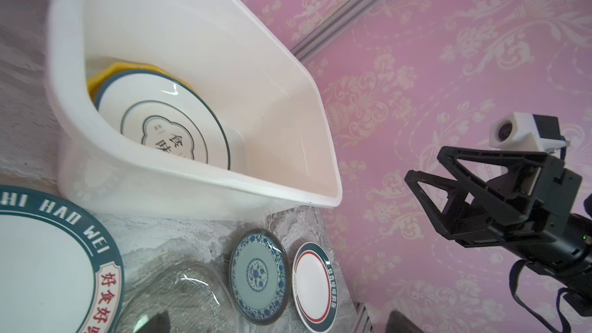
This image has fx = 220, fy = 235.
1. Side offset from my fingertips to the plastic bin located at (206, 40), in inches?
Left by 4 inches
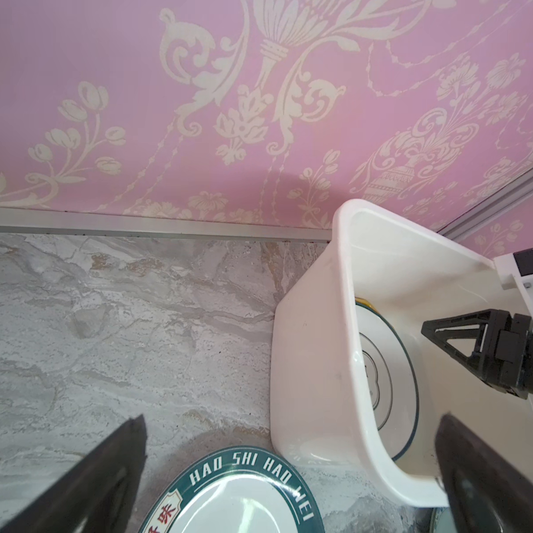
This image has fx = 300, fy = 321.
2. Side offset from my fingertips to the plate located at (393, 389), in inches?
Right by 5 inches
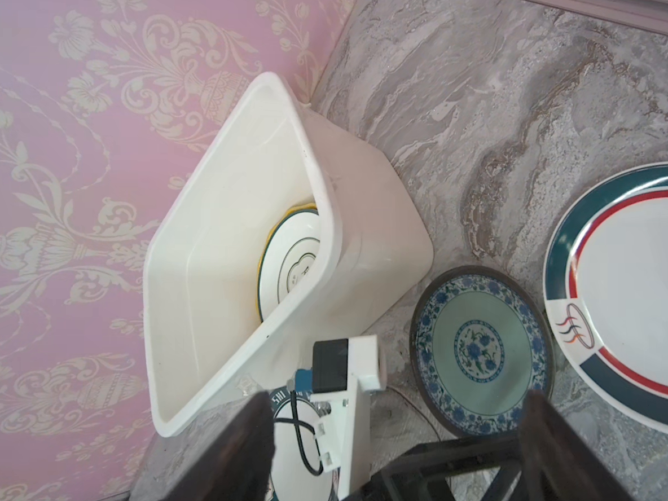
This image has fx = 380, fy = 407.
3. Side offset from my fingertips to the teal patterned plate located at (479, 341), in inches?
Right by 3 inches
